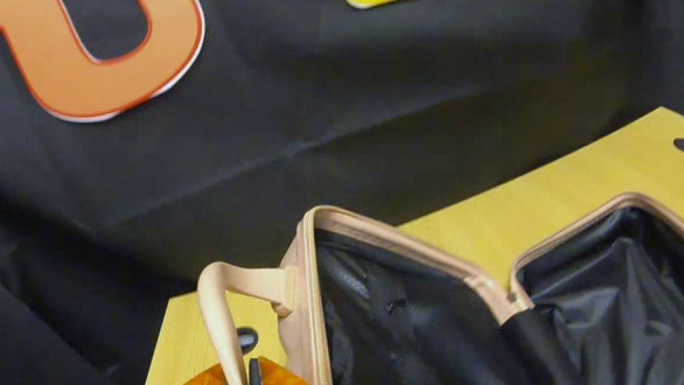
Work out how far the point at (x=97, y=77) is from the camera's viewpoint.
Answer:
Approximately 40.4 centimetres
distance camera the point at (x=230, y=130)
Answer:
Approximately 48.0 centimetres
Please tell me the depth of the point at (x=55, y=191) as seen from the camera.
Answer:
Approximately 44.3 centimetres
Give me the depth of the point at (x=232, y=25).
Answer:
Approximately 42.2 centimetres
